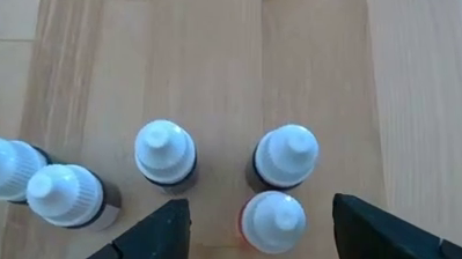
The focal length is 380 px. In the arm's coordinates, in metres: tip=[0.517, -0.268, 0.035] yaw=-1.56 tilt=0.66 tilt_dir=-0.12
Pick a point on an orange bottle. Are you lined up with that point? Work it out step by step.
Orange bottle: pixel (272, 221)
Going straight down, the gripper lands at: (258, 206)
Offset right in the picture ≈ 0.001 m
Offset up in the picture ≈ -0.006 m
Picture right, in the arm's axes = (cos(yaw), sin(yaw)) = (cos(-1.56), sin(-1.56)) = (0.011, -1.000)
Picture up, in the arm's axes = (-sin(yaw), cos(yaw)) = (1.000, 0.011)
Move = offset right × picture right + offset up × picture up = 0.001 × (0.011, -1.000) + (-0.006) × (1.000, 0.011) = (-0.006, -0.001) m
Goal = tip + move = (0.517, -0.268) + (-0.006, -0.001) = (0.511, -0.269) m
Length of the move = √((-0.006)² + (-0.001)²) = 0.006 m
Lined up (within 0.02 m)? 0.006 < 0.02, so yes
